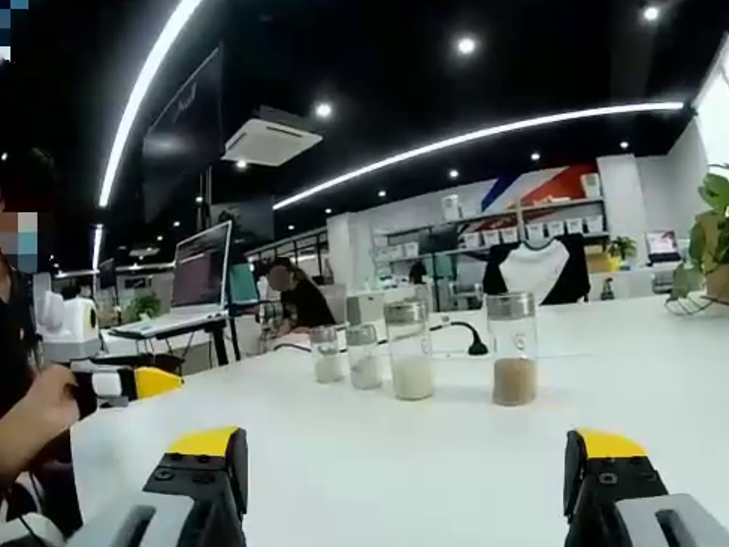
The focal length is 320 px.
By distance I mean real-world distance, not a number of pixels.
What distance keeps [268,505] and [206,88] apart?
2.979 feet

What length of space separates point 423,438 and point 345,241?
5.49 m

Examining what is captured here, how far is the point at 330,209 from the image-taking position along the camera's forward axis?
5.82m

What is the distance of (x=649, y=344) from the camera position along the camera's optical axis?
1.136 ft

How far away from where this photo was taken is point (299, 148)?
11.167 ft

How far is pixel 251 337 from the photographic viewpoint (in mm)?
2314

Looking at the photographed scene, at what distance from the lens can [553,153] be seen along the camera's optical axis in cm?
432.3

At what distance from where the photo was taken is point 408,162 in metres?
4.98

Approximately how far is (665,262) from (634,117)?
2522mm

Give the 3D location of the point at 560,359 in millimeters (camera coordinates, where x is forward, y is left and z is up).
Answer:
(399, -297, -129)

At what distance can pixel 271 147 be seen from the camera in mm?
3235

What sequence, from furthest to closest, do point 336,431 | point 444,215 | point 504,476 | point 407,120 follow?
point 444,215, point 407,120, point 336,431, point 504,476

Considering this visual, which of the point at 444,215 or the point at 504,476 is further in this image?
the point at 444,215

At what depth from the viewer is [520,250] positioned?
1.18 m

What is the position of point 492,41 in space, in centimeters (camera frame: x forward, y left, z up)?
(210.1, -105.3, 213.8)

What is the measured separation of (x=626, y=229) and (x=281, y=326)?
4.74 metres

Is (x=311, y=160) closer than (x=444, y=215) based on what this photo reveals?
Yes

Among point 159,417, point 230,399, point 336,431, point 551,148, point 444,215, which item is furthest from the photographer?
point 444,215

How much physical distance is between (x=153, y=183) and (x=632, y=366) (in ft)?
4.37

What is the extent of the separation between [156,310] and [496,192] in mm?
5369

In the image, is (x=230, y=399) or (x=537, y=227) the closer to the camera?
(x=230, y=399)

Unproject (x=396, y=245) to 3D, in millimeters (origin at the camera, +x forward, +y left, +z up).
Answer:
(5706, -578, 505)

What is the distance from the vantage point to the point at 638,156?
338.7 centimetres
